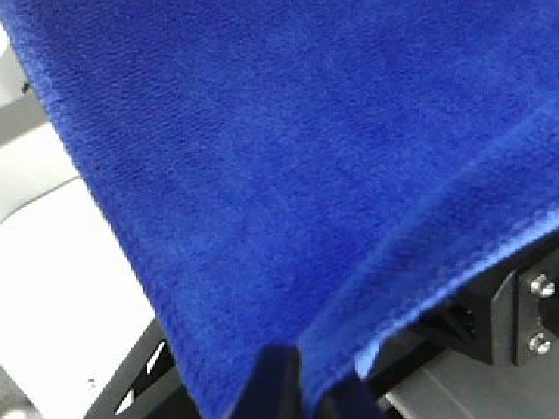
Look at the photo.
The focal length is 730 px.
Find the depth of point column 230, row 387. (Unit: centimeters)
12.8 centimeters
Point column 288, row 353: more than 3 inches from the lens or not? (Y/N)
Y
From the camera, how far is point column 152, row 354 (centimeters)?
35.6 centimeters
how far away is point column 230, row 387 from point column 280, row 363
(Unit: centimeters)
2.3 centimeters
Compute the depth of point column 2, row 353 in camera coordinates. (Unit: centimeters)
48.3 centimeters
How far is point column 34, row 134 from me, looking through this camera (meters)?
0.414 meters
